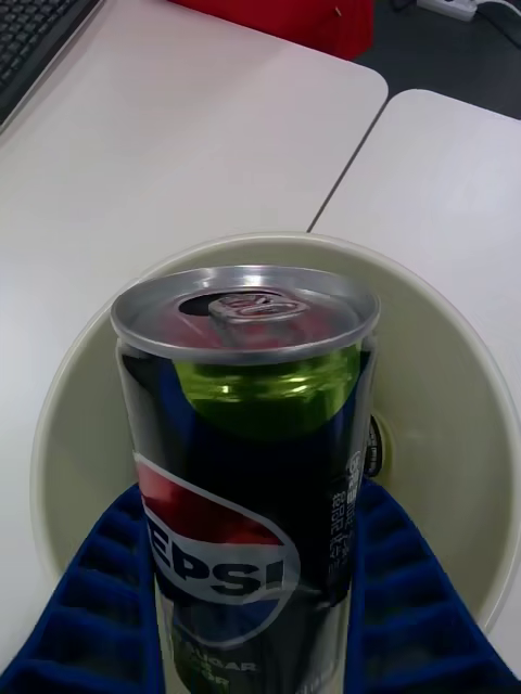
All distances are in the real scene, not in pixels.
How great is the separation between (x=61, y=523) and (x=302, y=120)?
1.646 feet

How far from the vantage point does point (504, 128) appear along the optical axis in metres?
0.495

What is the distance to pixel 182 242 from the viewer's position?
46.7 cm

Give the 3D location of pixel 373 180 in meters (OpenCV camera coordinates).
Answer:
(0.131, -0.193, 0.485)

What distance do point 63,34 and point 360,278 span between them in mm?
599

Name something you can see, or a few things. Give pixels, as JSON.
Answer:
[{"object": "bin", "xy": [457, 434]}, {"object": "can", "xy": [250, 455]}]

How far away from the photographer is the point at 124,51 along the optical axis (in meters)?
0.575

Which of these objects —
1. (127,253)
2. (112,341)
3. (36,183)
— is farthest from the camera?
(36,183)

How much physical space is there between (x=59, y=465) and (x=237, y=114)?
47.9 centimetres

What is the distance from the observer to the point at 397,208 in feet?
1.546

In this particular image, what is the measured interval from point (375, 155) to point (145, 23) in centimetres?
38.4

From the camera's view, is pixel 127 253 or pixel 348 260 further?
pixel 127 253

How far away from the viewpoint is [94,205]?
0.489 metres

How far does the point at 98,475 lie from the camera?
22.5cm

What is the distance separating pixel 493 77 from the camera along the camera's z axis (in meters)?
1.412

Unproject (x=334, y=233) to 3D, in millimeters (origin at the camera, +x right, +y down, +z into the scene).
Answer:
(83, -127, 466)

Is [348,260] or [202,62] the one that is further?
[202,62]

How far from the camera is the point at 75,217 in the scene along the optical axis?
485mm
